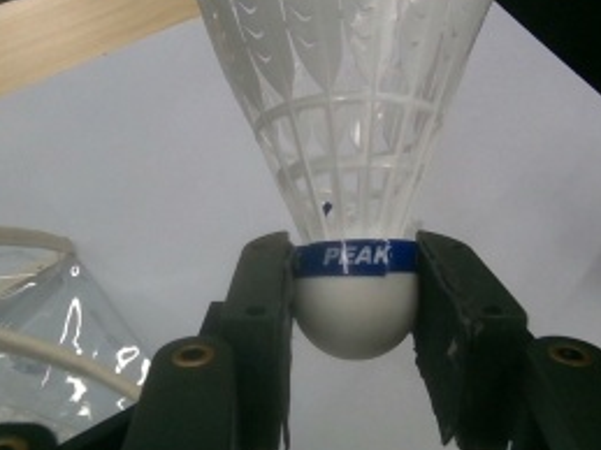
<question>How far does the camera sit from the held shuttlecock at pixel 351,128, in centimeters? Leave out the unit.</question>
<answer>9</answer>
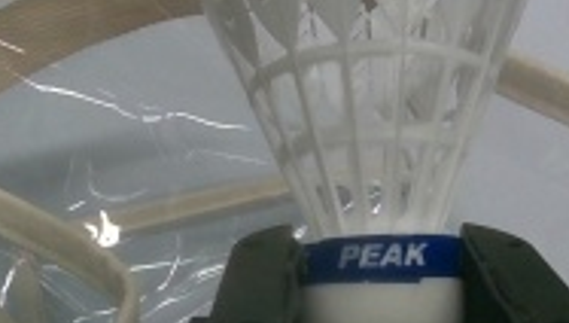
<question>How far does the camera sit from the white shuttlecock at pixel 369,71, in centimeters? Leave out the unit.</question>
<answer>9</answer>
